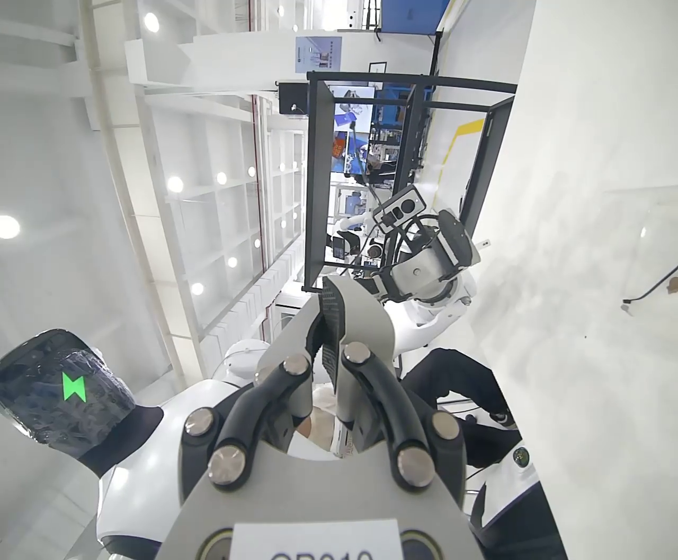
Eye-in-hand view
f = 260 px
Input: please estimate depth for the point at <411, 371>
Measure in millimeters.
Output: 1070 mm.
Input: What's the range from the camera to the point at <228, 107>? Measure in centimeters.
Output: 366.2 cm.
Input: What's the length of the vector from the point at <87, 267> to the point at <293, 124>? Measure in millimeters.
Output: 3678 mm.
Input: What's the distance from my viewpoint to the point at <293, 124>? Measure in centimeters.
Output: 439.1 cm.
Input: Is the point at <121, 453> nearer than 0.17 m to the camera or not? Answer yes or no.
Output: No.
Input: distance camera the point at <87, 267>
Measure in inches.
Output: 93.6 in.
